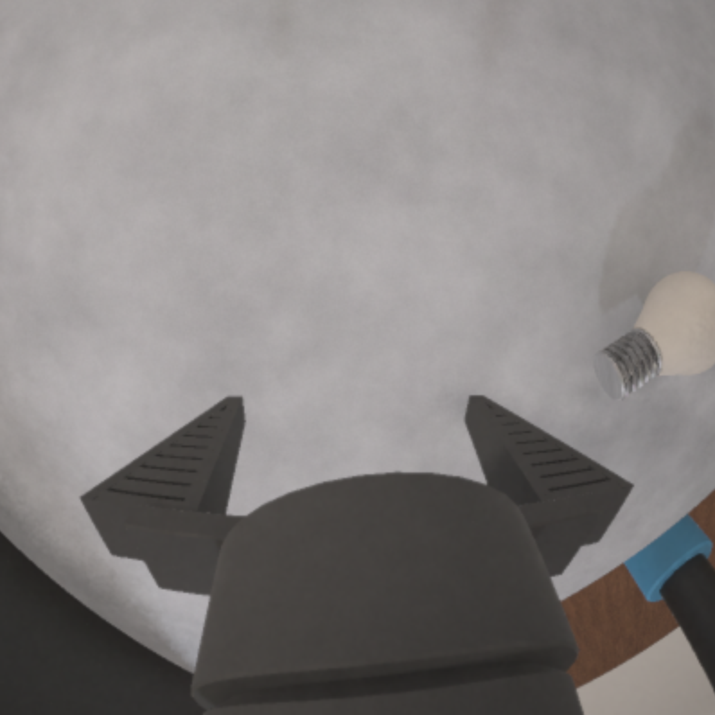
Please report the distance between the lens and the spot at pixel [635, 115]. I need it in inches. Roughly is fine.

5 inches

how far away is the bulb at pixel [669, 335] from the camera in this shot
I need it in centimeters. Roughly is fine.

14 centimeters

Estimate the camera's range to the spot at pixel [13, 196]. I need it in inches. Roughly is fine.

5 inches

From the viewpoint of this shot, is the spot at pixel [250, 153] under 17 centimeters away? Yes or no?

yes

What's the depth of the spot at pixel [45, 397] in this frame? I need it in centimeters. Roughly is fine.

17 centimeters

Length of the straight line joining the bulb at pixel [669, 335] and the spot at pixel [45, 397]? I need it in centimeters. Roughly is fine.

32 centimeters

